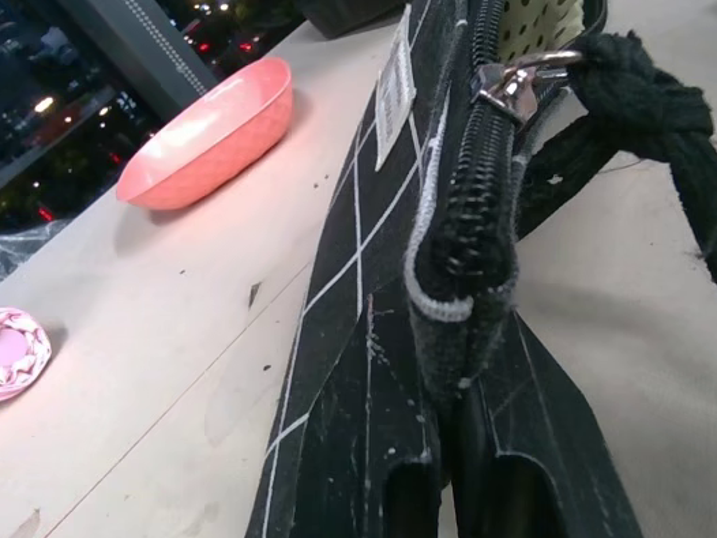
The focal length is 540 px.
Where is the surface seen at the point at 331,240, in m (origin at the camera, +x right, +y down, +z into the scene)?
(-0.008, -0.009, 0.171)

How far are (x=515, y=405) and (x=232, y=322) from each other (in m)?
0.202

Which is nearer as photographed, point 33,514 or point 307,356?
point 307,356

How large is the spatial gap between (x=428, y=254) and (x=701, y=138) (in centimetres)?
4.8

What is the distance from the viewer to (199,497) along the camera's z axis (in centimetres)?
17.7

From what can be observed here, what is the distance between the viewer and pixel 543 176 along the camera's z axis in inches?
3.83

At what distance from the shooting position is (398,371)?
68mm

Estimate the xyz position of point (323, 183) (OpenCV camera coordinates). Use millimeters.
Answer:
(-19, -48, 302)

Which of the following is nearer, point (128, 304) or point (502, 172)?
point (502, 172)

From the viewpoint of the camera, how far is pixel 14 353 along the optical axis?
309 mm

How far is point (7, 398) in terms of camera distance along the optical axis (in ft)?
1.011

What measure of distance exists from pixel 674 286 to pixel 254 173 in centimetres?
30.1

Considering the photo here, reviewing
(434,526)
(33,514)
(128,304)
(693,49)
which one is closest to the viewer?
(434,526)

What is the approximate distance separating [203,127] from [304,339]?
1.105 ft

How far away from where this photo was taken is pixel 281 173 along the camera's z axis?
349 mm

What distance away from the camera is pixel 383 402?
64mm

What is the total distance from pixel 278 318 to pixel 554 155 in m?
0.157

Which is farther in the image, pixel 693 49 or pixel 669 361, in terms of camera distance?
pixel 693 49

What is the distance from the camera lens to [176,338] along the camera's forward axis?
269 millimetres

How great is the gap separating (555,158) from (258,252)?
0.212m

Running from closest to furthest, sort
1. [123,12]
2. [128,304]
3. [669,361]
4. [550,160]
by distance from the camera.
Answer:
1. [550,160]
2. [669,361]
3. [128,304]
4. [123,12]

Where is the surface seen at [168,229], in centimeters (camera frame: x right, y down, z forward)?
(-13.8, -2.9, 39.8)

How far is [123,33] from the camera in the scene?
0.711 metres
